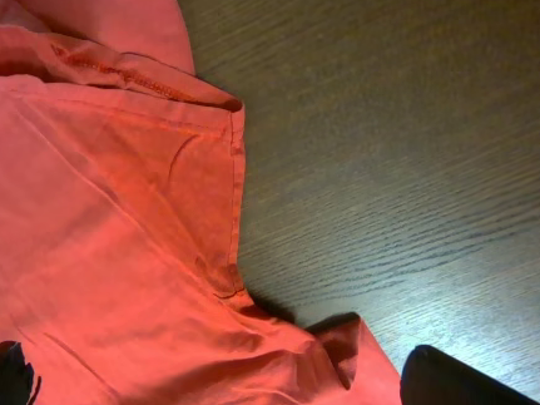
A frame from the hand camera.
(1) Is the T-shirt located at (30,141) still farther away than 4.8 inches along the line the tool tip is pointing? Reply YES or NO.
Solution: YES
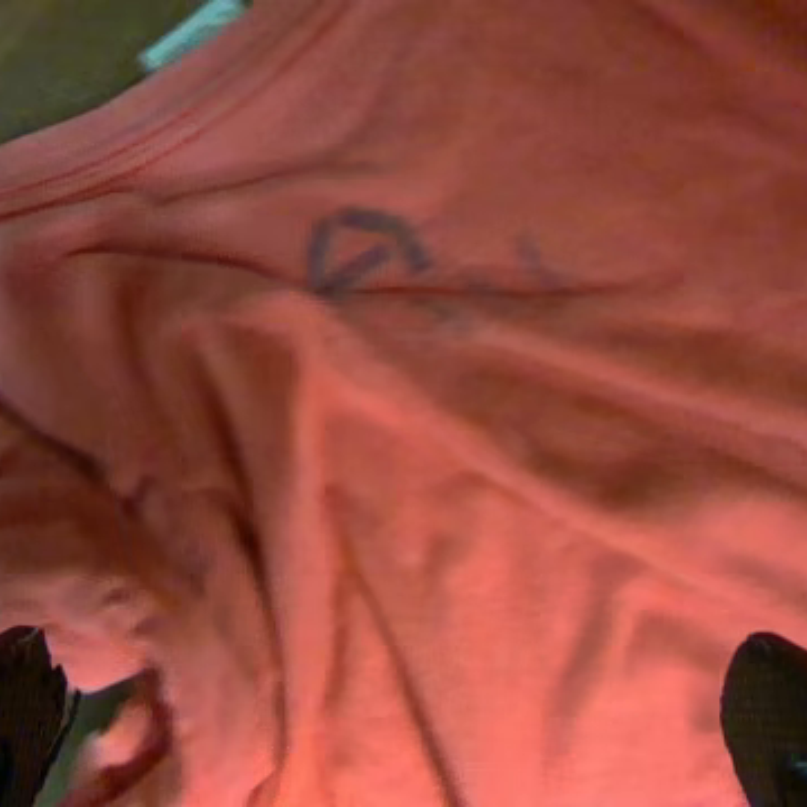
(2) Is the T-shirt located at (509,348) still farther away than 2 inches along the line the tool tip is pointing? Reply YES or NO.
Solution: YES
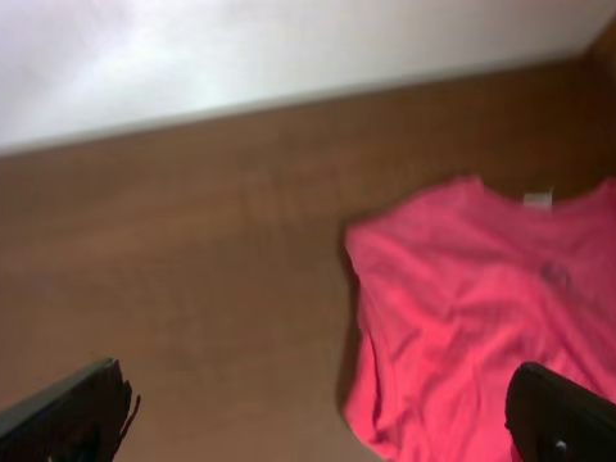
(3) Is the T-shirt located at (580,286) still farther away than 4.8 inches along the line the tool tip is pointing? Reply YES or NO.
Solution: YES
